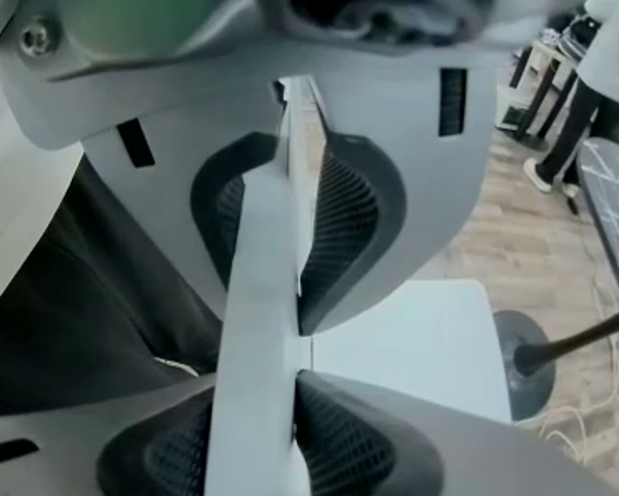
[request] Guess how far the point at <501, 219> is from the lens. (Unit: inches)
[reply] Looks like 47.4 inches.
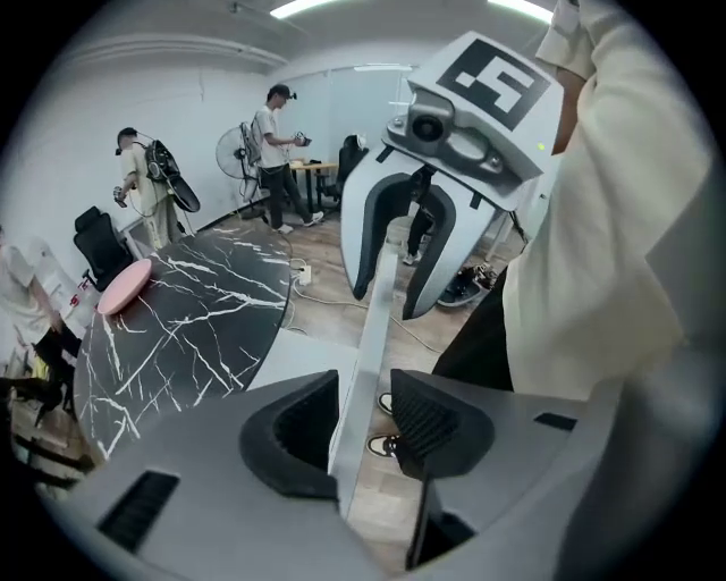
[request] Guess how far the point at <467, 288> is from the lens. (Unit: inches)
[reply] Looks like 52.3 inches.
